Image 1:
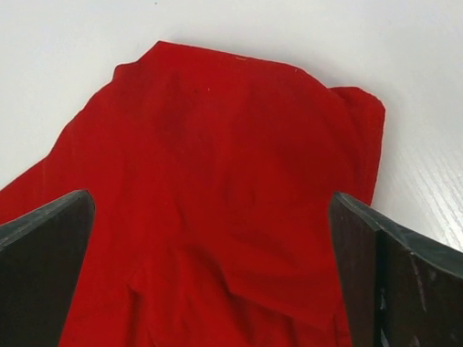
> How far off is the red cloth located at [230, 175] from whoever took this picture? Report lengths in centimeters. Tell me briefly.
The red cloth located at [230, 175] sits about 28.5 cm away.
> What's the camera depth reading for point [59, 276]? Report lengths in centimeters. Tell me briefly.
The camera is 12.1 cm from point [59, 276].
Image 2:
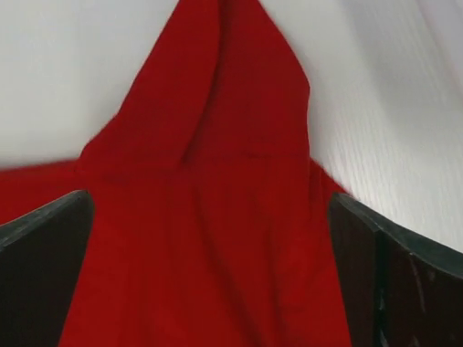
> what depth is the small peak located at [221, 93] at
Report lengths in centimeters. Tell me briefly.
The camera is 27.2 cm from the small peak located at [221, 93].
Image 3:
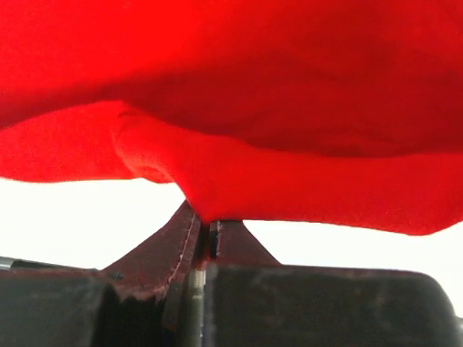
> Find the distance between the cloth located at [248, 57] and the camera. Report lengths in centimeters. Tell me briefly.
It's roughly 21.7 cm from the lens.
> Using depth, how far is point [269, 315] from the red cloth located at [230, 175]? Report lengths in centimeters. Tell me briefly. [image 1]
The distance is about 10.3 cm.
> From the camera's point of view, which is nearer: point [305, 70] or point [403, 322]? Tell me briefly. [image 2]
The nearer one is point [403, 322].
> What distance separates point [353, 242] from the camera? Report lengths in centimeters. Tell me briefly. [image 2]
Around 11.9 cm.
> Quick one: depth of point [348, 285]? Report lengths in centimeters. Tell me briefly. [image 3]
It's 3.4 cm away.
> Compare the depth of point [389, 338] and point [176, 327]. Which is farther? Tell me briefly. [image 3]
It's point [176, 327].
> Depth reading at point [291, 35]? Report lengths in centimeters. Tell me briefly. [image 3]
That's 20.1 cm.
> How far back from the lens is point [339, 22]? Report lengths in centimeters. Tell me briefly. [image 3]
About 18.9 cm from the camera.
